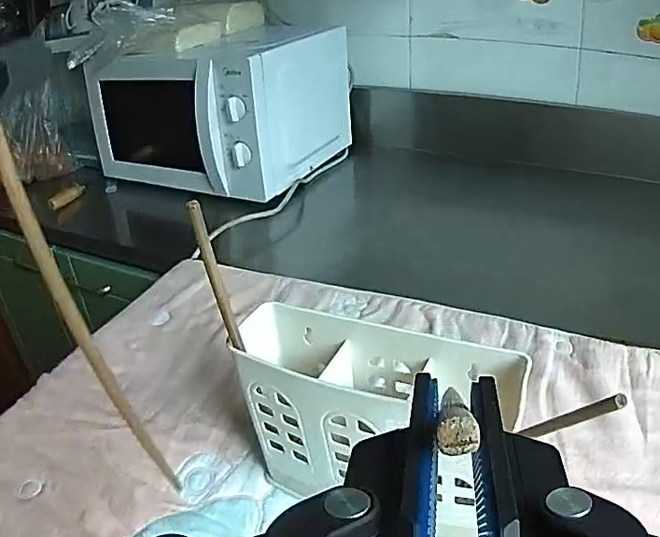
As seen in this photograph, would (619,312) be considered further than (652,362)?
Yes

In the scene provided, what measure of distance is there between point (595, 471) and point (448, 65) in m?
0.843

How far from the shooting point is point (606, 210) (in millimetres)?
846

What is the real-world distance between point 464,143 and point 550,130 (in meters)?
0.173

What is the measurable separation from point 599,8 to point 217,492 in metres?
0.940

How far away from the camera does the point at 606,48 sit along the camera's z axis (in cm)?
88.0

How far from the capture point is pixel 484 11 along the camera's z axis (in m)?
0.958

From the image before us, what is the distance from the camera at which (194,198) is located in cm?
101.8

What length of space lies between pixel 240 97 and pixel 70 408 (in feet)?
1.711

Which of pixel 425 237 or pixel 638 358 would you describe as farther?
pixel 425 237

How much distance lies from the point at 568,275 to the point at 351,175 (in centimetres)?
47.6

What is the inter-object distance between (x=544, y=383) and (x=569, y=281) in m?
0.216

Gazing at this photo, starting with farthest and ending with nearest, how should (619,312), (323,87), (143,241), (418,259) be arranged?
(323,87), (143,241), (418,259), (619,312)

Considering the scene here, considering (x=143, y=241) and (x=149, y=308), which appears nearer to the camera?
(x=149, y=308)

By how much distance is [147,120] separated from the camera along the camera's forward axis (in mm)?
990

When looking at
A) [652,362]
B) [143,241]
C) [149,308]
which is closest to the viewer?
[652,362]

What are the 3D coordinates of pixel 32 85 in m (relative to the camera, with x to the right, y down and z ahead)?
(-0.112, -0.064, 0.184)

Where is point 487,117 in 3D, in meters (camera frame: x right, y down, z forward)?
(0.294, -0.289, 1.037)

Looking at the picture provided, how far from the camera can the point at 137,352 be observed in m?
0.622

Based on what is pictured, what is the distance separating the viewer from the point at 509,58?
97.9cm

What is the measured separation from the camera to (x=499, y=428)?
0.098 meters

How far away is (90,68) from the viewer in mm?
1004

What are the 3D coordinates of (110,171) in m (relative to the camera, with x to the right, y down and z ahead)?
(-0.459, -0.192, 1.116)
